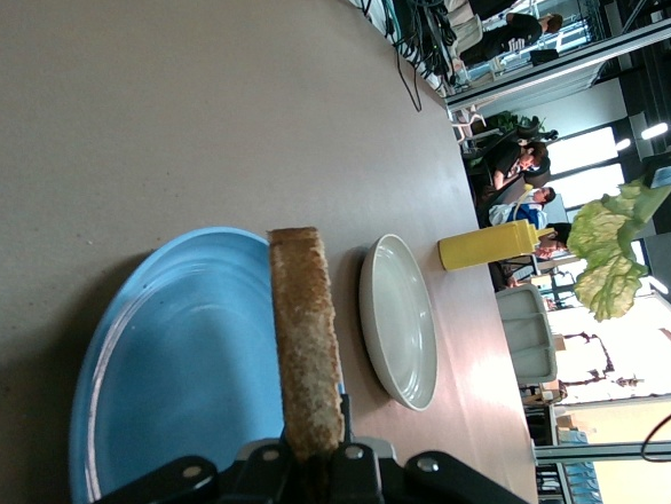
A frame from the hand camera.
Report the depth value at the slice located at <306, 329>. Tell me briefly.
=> Estimated at 0.125 metres.
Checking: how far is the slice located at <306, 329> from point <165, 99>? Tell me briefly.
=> The distance is about 0.207 metres.
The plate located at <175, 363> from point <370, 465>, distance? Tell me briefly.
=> Straight line: 0.142 metres.
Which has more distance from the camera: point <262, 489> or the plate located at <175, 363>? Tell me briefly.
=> The more distant is the plate located at <175, 363>.
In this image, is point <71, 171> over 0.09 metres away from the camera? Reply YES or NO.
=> YES
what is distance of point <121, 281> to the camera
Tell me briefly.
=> The depth is 0.214 metres.
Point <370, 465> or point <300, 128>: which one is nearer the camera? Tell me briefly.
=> Point <370, 465>, I think.
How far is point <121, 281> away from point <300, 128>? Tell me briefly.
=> roughly 0.263 metres
